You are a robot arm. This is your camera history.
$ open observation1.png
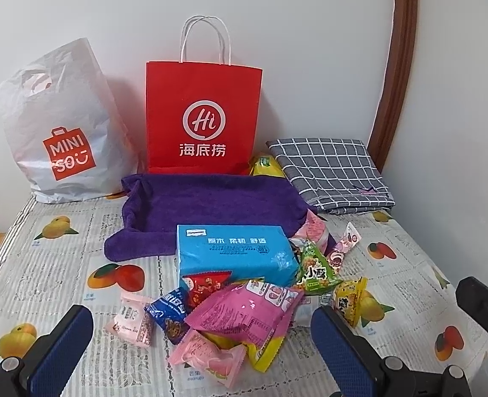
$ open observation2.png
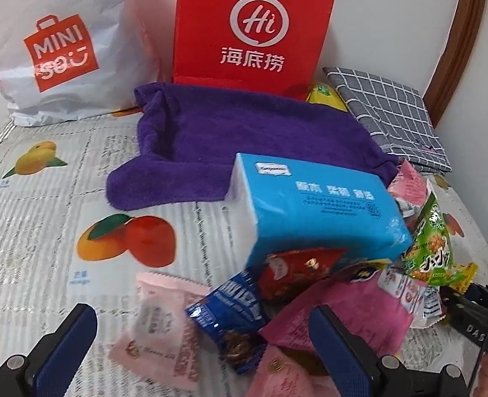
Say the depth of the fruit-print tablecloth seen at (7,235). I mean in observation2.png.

16.1cm

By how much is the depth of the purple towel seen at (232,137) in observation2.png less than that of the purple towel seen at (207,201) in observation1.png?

18.7cm

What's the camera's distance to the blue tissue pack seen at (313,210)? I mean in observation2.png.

18.0cm

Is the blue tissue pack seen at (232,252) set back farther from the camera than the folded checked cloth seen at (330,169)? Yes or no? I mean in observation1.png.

no

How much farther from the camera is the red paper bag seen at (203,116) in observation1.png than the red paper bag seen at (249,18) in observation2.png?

18.8cm

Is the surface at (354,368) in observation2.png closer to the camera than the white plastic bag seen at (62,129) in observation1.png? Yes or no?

yes

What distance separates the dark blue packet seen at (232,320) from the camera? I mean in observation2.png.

14.5cm

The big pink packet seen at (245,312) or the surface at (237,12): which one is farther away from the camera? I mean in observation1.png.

the surface at (237,12)

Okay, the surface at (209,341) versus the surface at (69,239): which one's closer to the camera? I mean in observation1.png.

the surface at (209,341)

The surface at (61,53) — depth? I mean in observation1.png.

28.8cm

